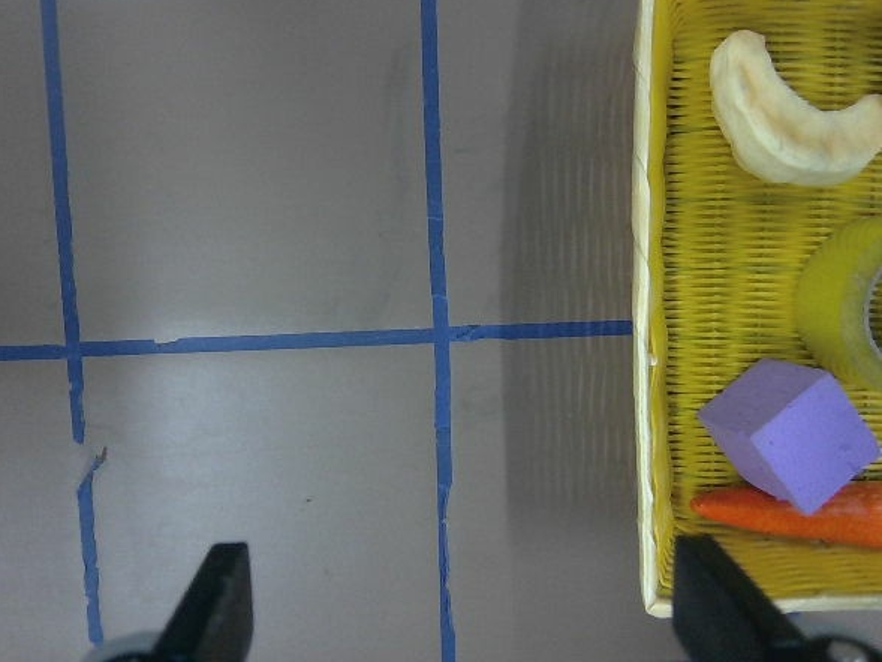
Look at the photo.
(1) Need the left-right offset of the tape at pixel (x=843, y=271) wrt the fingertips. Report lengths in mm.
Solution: The left/right gap between the gripper fingers and the tape at pixel (x=843, y=271) measures 243 millimetres to the right.
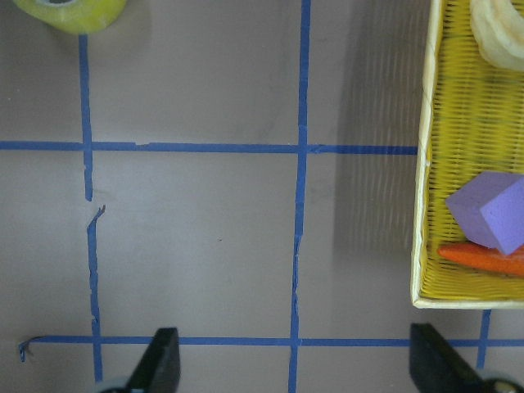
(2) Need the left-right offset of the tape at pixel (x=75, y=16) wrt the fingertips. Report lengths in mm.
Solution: The left/right gap between the gripper fingers and the tape at pixel (x=75, y=16) measures 198 millimetres to the left.
